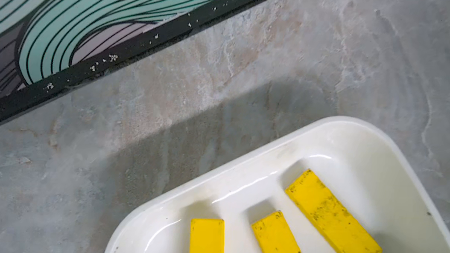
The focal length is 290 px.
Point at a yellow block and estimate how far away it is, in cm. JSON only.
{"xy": [328, 215], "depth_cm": 25.8}
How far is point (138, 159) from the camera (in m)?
0.284
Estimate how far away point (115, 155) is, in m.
0.285
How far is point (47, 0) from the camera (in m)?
0.260
